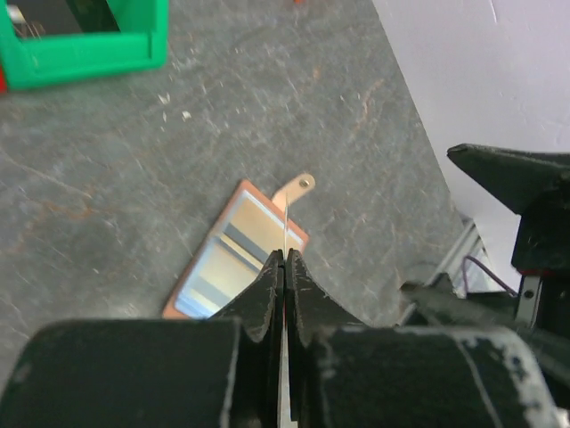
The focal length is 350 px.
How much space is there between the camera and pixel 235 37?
406 mm

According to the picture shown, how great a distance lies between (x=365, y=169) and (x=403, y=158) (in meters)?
0.126

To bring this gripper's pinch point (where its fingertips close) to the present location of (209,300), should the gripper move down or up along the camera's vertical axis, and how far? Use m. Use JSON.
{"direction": "down", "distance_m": 0.056}

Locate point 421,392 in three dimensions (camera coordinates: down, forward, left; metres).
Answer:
(0.015, 0.029, -0.011)

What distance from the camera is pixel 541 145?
0.617 m

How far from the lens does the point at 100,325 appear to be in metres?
0.033

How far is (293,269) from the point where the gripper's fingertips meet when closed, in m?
0.030

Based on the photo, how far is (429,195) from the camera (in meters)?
0.649

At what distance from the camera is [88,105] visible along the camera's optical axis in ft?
0.927

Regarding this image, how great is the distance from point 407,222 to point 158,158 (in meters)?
0.411

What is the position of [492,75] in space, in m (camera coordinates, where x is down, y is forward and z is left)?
(-0.249, 0.617, -0.362)

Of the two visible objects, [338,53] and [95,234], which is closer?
[95,234]

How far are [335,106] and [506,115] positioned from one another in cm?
35.0

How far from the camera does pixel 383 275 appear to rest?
500 mm

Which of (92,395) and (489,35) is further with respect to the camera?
(489,35)

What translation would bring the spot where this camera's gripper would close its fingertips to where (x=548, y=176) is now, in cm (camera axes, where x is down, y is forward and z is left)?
(-4.1, 3.8, -14.2)

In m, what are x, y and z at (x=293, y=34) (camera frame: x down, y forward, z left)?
(-0.249, 0.479, -0.004)

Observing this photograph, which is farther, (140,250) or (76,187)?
(140,250)

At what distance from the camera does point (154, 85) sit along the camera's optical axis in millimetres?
325

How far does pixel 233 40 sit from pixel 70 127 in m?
0.216

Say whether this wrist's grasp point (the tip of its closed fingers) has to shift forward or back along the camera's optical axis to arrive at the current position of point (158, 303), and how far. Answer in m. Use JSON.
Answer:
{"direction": "forward", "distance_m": 0.138}

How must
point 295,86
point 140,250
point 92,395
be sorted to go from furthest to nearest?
point 295,86, point 140,250, point 92,395

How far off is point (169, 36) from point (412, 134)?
0.469 meters

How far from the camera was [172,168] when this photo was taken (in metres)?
0.320

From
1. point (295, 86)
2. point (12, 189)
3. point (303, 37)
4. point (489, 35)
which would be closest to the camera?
point (12, 189)

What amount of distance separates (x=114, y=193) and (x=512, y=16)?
664mm

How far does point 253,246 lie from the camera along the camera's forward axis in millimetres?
350
